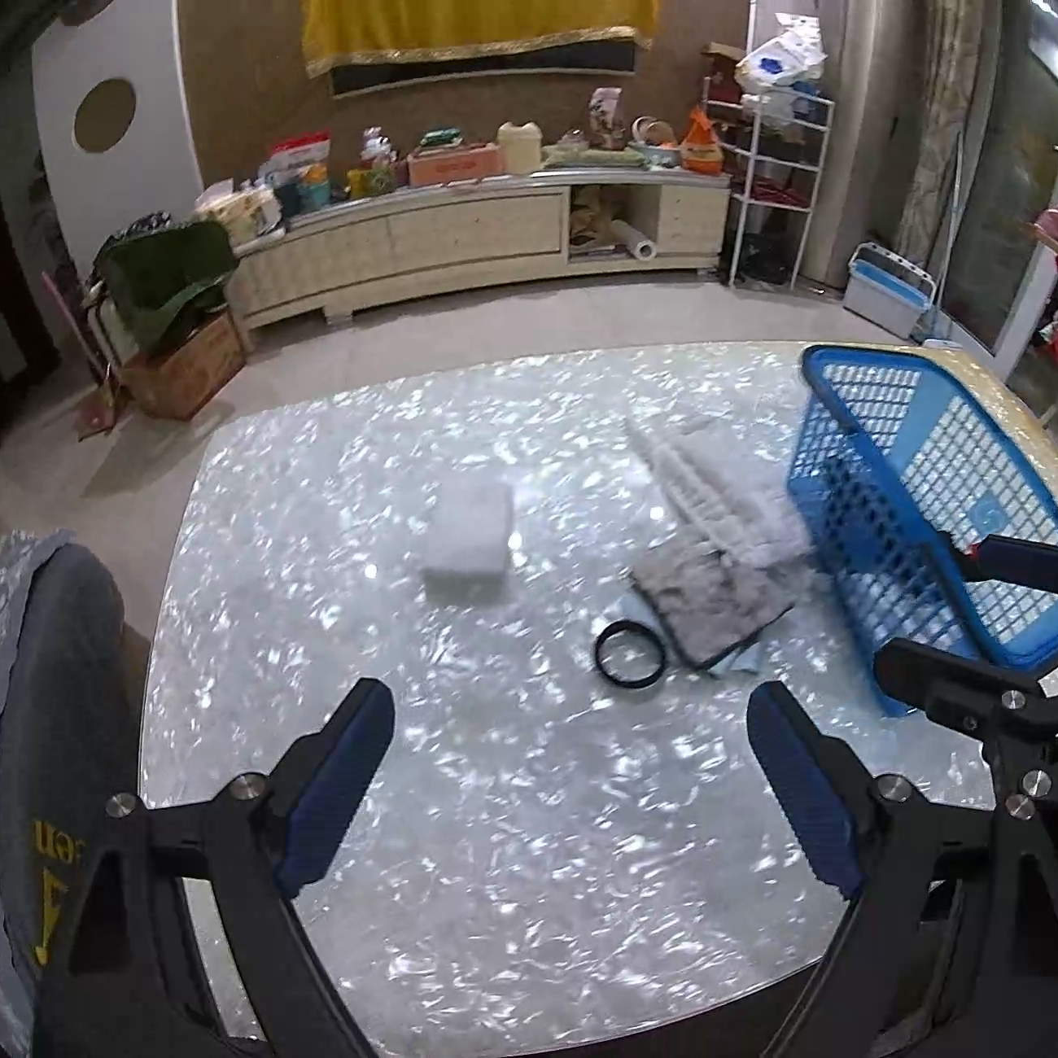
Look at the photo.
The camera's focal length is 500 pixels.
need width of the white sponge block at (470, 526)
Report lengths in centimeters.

6 centimeters.

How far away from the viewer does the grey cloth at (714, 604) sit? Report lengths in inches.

13 inches.

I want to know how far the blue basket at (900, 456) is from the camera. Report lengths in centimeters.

39 centimeters.

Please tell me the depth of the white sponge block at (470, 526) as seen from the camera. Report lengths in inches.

14 inches.

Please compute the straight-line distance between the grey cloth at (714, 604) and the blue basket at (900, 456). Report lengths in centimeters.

26 centimeters.

